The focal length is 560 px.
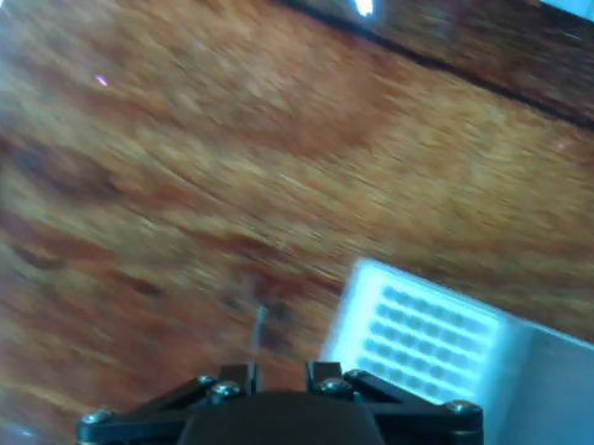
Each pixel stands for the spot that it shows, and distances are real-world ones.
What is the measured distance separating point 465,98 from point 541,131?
0.054 metres

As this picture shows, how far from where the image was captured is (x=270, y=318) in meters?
0.375

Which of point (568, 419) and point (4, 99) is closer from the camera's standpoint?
point (568, 419)

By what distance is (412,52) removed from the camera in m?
0.369

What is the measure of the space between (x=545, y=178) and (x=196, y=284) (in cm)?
24.1

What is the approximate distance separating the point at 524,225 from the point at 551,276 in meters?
0.038

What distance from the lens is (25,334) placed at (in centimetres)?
37.7

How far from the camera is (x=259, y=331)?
375 mm

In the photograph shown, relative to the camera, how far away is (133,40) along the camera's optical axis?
371mm

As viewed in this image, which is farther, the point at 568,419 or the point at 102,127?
the point at 102,127

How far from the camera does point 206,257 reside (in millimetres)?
374

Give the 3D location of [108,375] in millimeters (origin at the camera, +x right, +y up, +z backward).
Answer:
(-127, -103, -377)

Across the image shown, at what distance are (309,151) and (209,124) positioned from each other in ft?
0.228

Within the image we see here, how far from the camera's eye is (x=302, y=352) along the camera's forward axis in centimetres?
37.5

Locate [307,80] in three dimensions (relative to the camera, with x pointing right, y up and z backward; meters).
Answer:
(0.007, 0.094, -0.371)

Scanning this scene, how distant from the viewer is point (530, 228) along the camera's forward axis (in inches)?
14.62

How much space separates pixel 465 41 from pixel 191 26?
0.595ft

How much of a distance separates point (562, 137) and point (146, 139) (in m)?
0.274

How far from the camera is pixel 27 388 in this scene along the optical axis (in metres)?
0.378

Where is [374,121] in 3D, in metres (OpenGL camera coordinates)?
(0.051, 0.067, -0.371)

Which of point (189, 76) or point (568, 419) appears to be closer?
point (568, 419)
